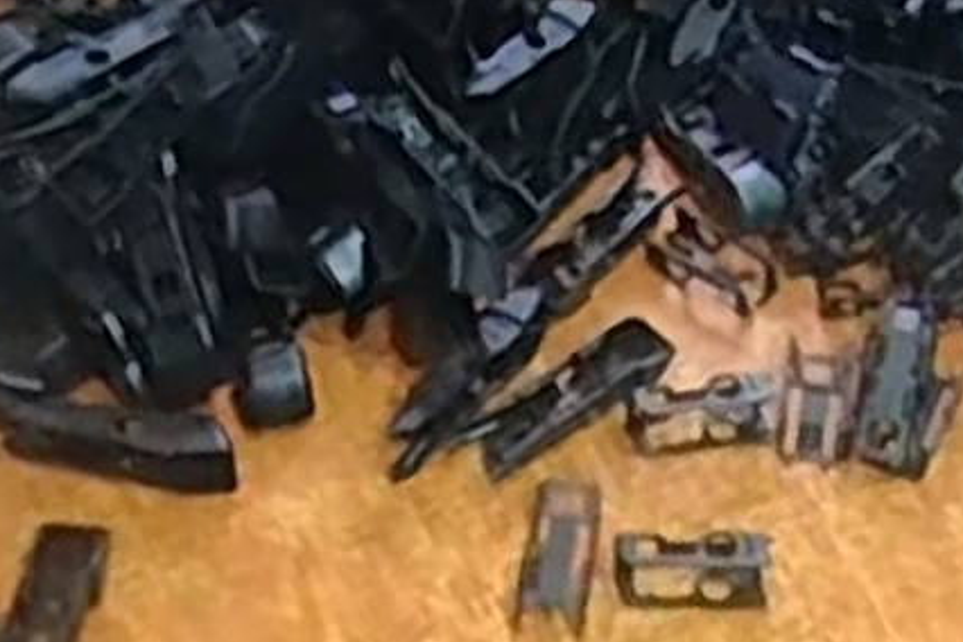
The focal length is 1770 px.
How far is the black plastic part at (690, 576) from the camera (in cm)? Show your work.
Edge pixels: (611, 568), (769, 568)
True size ≈ 4.0 cm
Size in pixels = 769 − 611 = 158 px
Distance = focal length × true size ÷ size in pixels = 1770 × 4.0 ÷ 158 = 44.8 cm
